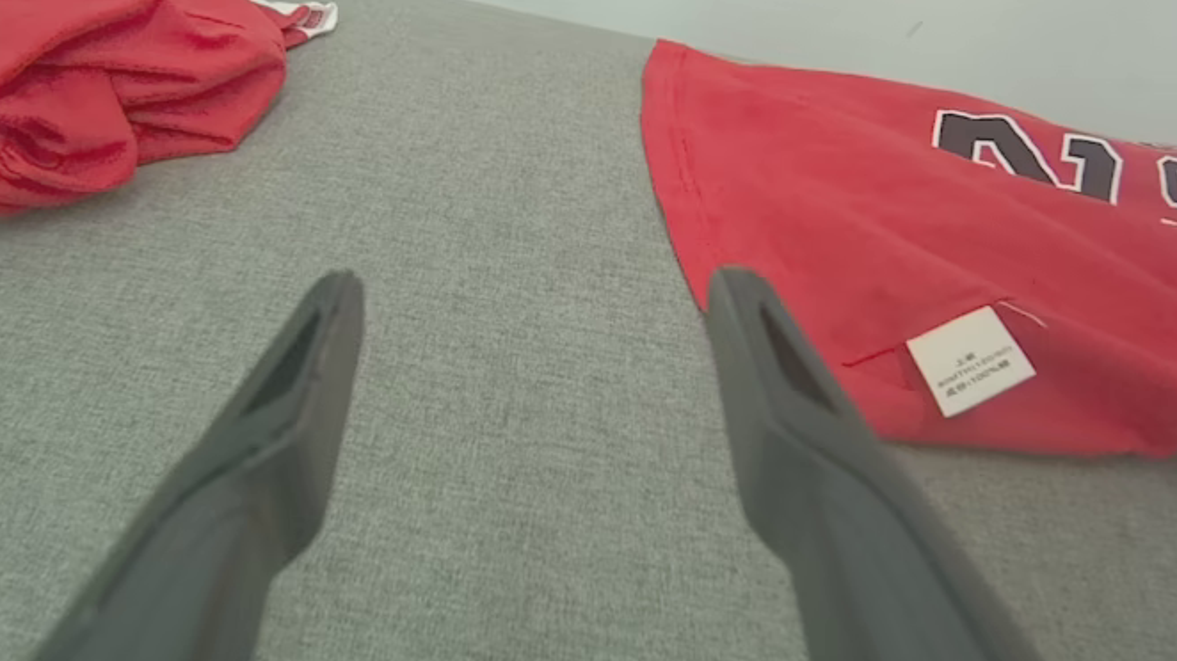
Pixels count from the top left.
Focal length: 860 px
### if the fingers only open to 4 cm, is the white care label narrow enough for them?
Yes.

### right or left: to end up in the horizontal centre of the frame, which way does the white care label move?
left

